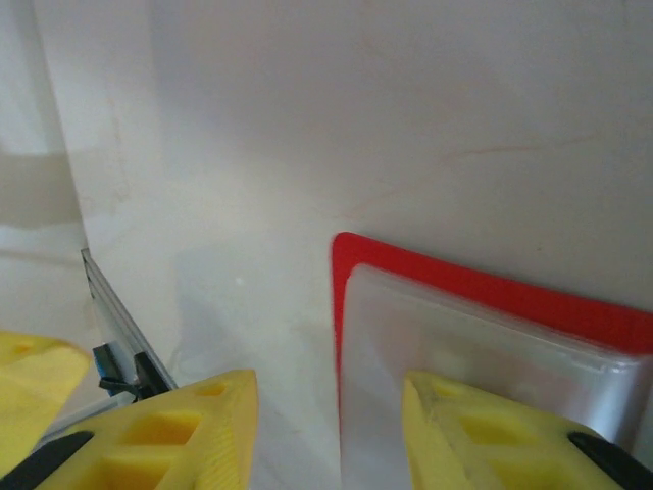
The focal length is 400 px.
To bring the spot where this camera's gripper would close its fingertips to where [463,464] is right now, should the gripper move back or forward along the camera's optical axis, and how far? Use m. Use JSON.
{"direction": "back", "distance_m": 0.038}

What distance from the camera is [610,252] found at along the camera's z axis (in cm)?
6.9

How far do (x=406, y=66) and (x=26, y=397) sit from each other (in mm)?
156

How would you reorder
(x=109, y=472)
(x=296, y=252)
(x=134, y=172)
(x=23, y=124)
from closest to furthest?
(x=109, y=472) < (x=296, y=252) < (x=134, y=172) < (x=23, y=124)

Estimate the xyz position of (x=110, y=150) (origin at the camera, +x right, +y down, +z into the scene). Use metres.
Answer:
(-0.161, -0.071, 0.299)

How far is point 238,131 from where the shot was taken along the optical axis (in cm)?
15.2

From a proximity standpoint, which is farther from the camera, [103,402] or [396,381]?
[103,402]

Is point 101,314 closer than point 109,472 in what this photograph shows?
No

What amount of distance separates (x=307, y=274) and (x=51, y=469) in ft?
0.310

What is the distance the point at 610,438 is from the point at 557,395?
10 millimetres

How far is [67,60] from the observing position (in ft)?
1.070

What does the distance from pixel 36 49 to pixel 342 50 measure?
0.473 m

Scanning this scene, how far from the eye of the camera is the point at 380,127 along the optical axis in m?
0.100

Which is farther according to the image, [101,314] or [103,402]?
[103,402]

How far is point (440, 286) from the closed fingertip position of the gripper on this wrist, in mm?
35

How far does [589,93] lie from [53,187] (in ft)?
1.848

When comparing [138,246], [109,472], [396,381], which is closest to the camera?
[109,472]

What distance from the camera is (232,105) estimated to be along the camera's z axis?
0.150 metres

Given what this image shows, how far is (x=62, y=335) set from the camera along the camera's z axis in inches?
22.14

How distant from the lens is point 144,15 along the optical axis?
0.619 ft

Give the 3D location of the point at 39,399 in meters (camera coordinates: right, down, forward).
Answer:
(-0.098, 0.053, 0.136)

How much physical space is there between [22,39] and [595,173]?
53.7 cm

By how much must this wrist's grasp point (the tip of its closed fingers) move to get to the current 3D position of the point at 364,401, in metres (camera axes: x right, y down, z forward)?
(0.011, 0.016, 0.034)

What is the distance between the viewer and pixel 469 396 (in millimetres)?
76

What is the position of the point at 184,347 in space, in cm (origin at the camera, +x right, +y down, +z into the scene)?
(-10.1, 7.4, 28.8)

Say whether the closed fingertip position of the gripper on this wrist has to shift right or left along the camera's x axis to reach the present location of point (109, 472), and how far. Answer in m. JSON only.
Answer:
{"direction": "left", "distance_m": 0.034}

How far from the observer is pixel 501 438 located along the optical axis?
0.072m
